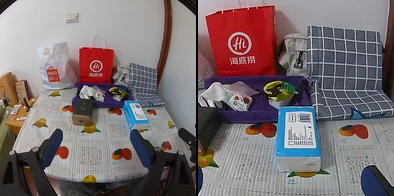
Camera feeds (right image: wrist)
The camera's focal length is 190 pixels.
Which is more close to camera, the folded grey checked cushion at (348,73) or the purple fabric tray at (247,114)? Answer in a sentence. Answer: Pretty sure it's the purple fabric tray.
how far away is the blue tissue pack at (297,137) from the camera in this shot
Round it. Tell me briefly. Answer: Around 38 cm.
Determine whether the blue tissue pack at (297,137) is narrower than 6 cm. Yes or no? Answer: no
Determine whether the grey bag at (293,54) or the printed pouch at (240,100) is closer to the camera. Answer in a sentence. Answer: The printed pouch is nearer.
